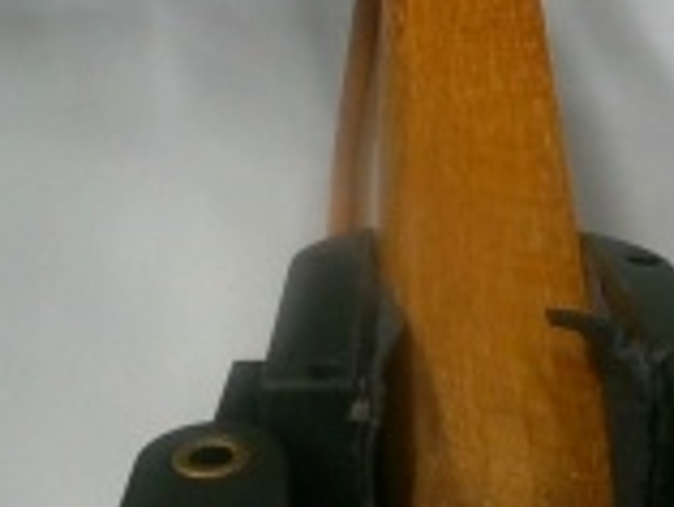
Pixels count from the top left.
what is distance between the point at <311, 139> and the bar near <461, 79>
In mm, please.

174 mm.

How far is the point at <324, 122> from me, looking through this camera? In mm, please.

289 mm.

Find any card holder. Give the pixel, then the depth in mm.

No card holder in view.

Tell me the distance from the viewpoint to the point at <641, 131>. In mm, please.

279 mm.

